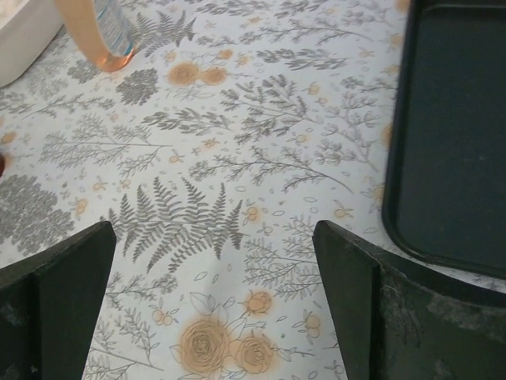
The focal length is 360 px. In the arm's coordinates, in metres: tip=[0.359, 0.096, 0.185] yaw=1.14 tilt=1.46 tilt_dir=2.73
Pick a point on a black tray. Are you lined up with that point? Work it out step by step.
Black tray: pixel (475, 200)
Where the gripper would land if lowered straight down: (258, 320)
Offset right in the picture ≈ 0.190 m
Offset up in the picture ≈ 0.086 m
Picture right, in the arm's axes = (cos(yaw), sin(yaw)) = (cos(1.14), sin(1.14)) = (0.418, 0.909)
Picture up, in the arm's axes = (-sin(yaw), cos(yaw)) = (-0.909, 0.418)
Move = offset right × picture right + offset up × picture up = 0.190 × (0.418, 0.909) + 0.086 × (-0.909, 0.418) = (0.001, 0.209) m
New position = tip + move = (0.359, 0.096) + (0.001, 0.209) = (0.360, 0.305) m
Distance to move = √(0.001² + 0.209²) = 0.209 m
Lined up (within 0.02 m)? 0.209 ≥ 0.02, so no
